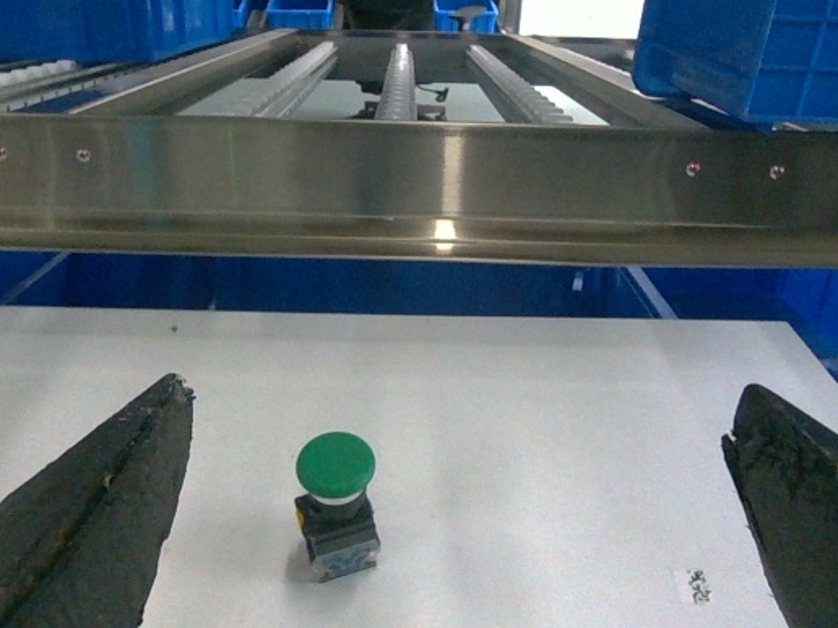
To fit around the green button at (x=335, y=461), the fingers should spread 0.037 meters.
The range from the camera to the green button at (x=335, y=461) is 0.315 meters.
